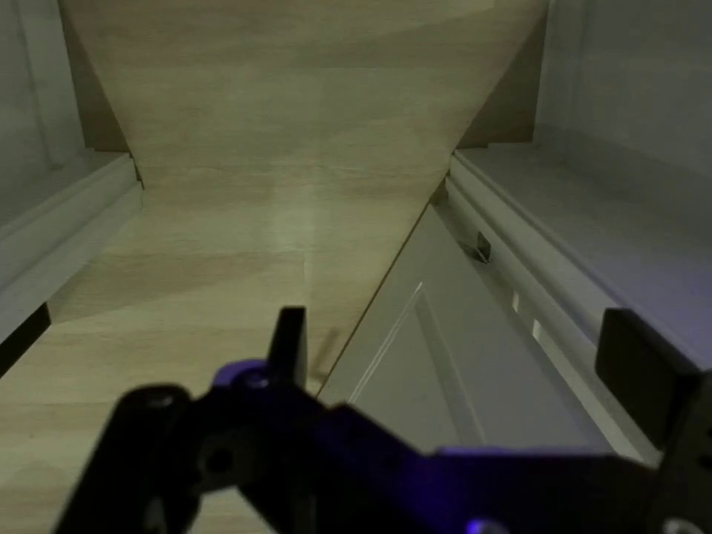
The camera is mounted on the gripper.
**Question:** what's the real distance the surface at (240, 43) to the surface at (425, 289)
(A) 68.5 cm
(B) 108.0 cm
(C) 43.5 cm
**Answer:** (A) 68.5 cm

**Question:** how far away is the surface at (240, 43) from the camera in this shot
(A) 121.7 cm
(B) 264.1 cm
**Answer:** (A) 121.7 cm

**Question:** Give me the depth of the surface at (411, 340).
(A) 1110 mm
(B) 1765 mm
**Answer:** (A) 1110 mm

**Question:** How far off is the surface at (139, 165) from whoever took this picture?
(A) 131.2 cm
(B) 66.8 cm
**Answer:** (A) 131.2 cm

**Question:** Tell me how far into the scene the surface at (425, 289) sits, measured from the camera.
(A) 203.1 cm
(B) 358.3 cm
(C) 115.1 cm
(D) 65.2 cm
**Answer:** (C) 115.1 cm

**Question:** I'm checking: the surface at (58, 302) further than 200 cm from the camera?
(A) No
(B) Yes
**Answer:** (A) No

